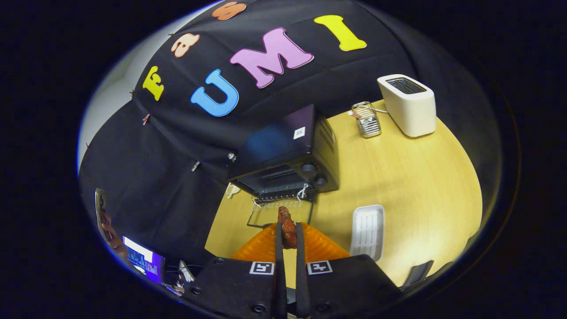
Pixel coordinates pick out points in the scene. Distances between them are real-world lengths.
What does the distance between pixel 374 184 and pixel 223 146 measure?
1037 mm

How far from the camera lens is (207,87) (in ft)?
2.185

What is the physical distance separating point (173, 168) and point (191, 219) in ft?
1.767

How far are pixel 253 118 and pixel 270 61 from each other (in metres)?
0.425

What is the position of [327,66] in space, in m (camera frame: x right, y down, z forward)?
(0.194, -0.559, 0.532)

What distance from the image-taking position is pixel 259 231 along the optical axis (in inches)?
18.95

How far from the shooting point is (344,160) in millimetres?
454

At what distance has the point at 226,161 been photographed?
112.9 cm

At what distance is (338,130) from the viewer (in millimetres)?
565

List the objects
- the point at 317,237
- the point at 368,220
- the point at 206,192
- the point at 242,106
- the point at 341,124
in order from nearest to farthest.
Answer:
the point at 317,237
the point at 368,220
the point at 341,124
the point at 242,106
the point at 206,192

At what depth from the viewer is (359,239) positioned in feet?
0.849

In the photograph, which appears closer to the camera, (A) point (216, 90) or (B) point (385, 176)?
(B) point (385, 176)

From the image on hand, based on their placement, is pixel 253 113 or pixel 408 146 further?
pixel 253 113

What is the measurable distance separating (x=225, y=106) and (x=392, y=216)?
1.007m

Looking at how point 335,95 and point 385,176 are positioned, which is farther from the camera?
point 335,95

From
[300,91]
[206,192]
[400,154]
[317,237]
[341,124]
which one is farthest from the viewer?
[206,192]

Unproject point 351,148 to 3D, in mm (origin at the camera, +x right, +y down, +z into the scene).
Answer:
(220, -68, 467)

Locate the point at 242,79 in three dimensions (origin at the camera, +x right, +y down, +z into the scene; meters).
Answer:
(-0.249, -0.539, 0.640)

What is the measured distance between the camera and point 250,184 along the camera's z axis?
0.538 m

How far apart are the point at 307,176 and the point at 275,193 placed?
0.201m

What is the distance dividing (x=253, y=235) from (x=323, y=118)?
1.795 feet

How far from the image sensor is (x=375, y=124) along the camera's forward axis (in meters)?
0.399

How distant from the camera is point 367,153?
408 millimetres
